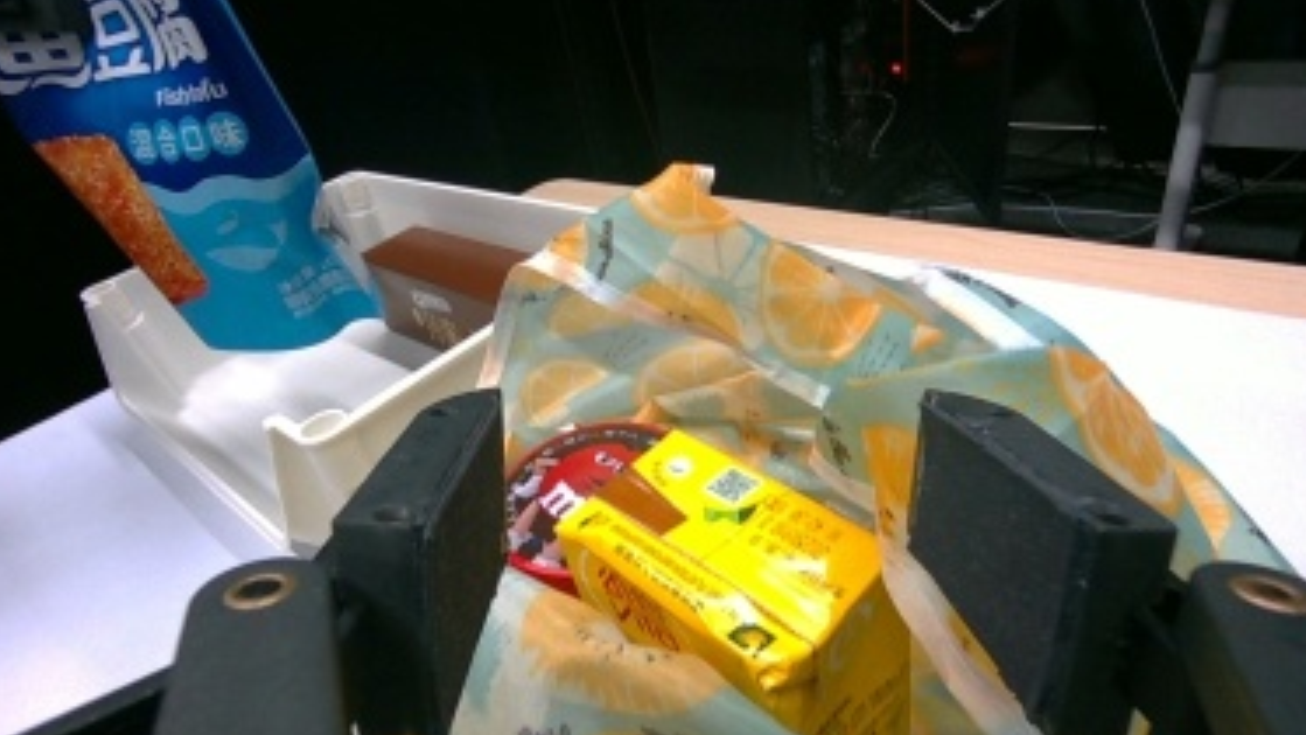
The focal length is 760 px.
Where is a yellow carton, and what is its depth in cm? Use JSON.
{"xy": [730, 572], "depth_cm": 14.5}
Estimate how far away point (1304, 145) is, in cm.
128.9
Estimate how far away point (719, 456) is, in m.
0.17
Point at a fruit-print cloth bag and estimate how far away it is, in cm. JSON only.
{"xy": [684, 323], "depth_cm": 23.7}
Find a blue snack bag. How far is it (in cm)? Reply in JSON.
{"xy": [145, 106], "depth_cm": 30.9}
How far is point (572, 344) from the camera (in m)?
0.26
